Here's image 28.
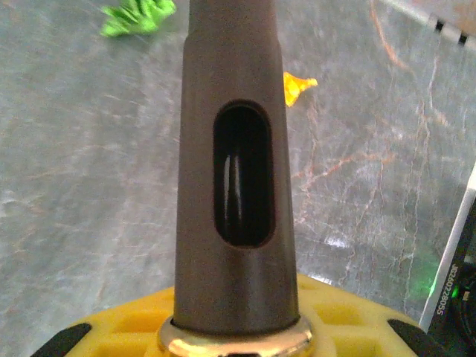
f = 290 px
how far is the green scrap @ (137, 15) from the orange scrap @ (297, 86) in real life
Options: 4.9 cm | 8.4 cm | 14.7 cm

14.7 cm

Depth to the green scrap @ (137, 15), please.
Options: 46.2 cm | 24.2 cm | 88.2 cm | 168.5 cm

24.2 cm

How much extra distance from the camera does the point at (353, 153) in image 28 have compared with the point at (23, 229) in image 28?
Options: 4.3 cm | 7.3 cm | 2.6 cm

4.3 cm

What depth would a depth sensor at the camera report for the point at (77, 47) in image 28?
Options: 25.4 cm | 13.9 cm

25.4 cm

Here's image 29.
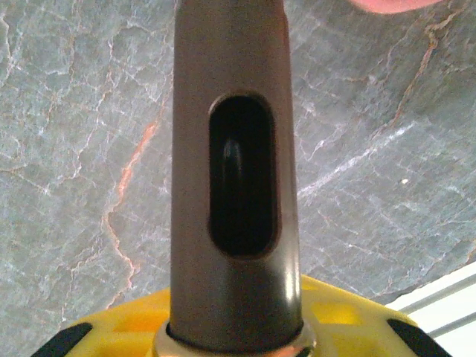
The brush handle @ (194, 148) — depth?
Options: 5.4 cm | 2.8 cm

5.4 cm

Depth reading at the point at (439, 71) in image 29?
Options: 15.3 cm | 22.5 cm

15.3 cm

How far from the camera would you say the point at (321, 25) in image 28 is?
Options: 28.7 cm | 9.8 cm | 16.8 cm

28.7 cm

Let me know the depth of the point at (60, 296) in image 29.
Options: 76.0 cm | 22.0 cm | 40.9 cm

22.0 cm

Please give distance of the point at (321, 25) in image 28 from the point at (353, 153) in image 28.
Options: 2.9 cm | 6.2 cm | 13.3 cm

13.3 cm

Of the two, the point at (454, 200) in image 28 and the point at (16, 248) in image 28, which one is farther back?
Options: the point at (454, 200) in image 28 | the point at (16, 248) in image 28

the point at (454, 200) in image 28

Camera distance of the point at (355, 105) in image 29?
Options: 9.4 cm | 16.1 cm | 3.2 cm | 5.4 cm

16.1 cm

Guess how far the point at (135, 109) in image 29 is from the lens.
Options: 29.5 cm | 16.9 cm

16.9 cm

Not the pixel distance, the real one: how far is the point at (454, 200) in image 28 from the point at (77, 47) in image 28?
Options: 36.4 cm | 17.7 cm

36.4 cm

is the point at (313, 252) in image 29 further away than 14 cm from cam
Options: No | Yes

Yes

